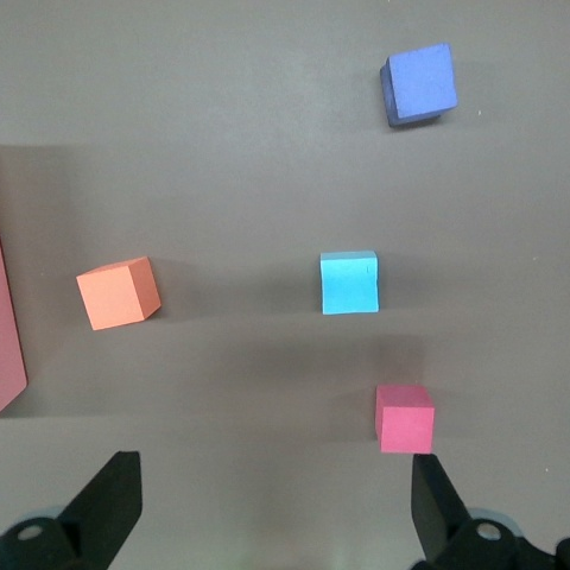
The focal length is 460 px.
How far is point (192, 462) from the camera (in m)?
0.610
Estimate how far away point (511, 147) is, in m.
0.507
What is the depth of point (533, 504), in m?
0.616
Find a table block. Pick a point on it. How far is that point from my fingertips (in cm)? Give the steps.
Where the fingertips would meet: at (278, 464), depth: about 16.4 cm
Table block: at (120, 293), depth: about 49.1 cm
Forward = object depth - fingertip depth = 49.1 - 16.4 = 32.7 cm
Right of the fingertips: about -19.0 cm
Down from the fingertips: about -5.8 cm
Distance = sqrt(forward^2 + right^2 + down^2) = sqrt(32.7^2 + (-19.0)^2 + (-5.8)^2) = 38.3 cm
